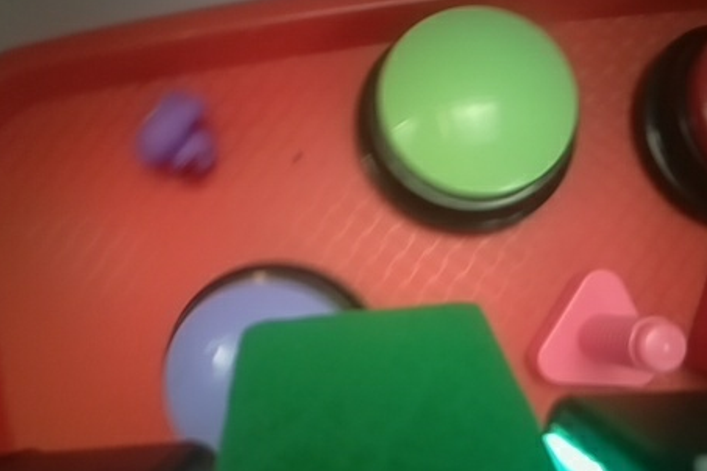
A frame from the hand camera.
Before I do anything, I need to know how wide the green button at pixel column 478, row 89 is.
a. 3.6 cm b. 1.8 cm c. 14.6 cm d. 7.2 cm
d.
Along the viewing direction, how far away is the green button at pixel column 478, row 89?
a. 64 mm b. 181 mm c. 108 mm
b.
